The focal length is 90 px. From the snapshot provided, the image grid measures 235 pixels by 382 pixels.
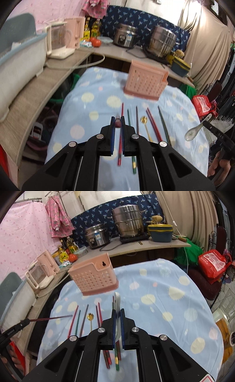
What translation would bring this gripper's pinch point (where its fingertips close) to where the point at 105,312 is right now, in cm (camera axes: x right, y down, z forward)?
(-4.4, 4.6, 18.7)

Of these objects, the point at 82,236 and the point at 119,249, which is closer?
the point at 119,249

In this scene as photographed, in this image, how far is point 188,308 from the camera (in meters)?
0.218

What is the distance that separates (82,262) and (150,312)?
1.131 ft

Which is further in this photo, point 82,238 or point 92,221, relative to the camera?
point 82,238

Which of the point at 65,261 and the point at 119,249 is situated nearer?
the point at 119,249

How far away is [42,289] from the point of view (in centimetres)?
54.8

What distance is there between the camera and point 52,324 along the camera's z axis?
0.341 metres

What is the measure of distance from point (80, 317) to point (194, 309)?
0.412 metres

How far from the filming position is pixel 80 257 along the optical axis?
2.810ft

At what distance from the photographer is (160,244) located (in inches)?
22.93

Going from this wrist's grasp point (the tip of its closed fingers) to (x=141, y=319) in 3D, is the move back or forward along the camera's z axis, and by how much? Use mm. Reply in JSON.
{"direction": "forward", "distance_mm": 129}

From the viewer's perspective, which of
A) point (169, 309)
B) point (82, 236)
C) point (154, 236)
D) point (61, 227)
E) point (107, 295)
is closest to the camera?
point (169, 309)

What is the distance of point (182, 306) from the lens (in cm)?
23.2

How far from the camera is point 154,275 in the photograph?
36.5 centimetres

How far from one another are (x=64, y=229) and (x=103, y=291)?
114.9 cm

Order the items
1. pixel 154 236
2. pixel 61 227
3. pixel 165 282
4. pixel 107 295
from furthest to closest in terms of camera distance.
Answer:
pixel 61 227
pixel 154 236
pixel 107 295
pixel 165 282

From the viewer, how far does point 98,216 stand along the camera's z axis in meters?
0.845

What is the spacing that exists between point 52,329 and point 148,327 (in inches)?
16.17

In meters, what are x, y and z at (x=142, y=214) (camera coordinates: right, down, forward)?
(0.288, -0.889, 0.773)

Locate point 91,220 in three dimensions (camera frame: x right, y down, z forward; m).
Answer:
(-0.338, -0.887, 0.879)

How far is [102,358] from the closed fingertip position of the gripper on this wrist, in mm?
177

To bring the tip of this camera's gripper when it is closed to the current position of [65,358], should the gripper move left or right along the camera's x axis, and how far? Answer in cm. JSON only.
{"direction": "left", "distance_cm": 3.5}

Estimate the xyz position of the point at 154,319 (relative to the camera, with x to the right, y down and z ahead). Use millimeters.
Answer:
(105, 88, 241)

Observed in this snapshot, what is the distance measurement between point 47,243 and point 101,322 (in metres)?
1.205

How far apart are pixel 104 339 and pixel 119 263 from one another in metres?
0.774

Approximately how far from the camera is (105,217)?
33.75 inches
